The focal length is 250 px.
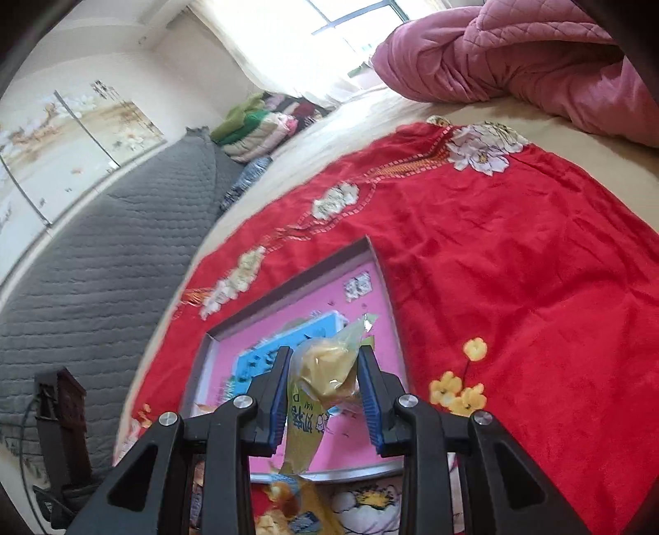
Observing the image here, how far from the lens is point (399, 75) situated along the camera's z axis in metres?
0.454

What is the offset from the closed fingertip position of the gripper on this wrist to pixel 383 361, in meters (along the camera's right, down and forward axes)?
(0.044, 0.022, 0.063)

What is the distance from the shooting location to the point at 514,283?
0.159 m

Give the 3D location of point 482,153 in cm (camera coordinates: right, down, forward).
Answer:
(21.6, -18.7, 26.4)

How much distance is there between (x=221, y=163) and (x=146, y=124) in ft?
2.509

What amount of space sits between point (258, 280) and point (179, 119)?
6.840ft

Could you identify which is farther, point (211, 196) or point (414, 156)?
point (211, 196)

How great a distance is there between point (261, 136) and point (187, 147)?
539 millimetres

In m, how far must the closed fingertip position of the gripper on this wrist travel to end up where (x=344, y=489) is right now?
0.105

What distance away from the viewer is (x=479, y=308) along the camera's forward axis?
0.544ft

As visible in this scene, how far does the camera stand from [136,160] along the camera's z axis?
1089 mm

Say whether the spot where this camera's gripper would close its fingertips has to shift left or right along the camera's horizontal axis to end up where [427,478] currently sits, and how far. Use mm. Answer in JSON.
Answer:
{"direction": "right", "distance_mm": 23}

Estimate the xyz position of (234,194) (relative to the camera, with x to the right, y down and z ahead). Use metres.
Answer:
(-0.467, -0.478, 1.169)

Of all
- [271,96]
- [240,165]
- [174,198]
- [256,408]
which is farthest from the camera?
[271,96]

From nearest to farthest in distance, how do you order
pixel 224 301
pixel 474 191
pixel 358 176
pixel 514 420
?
pixel 514 420
pixel 474 191
pixel 358 176
pixel 224 301

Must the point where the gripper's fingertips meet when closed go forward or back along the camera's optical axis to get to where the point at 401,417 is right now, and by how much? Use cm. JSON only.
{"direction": "back", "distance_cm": 5.7}

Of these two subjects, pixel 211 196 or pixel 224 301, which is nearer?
pixel 224 301

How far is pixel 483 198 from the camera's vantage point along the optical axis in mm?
225

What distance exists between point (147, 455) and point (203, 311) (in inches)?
20.16

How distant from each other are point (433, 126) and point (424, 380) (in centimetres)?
36.9

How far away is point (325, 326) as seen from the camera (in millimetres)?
263

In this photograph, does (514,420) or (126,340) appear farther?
(126,340)

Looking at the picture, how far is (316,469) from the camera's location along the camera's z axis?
0.526ft

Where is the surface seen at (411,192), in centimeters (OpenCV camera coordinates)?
(11.0, -12.3, 29.8)

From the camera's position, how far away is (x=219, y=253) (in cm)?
66.9

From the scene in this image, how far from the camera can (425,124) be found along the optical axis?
1.079 ft

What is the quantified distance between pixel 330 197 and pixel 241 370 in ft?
1.078
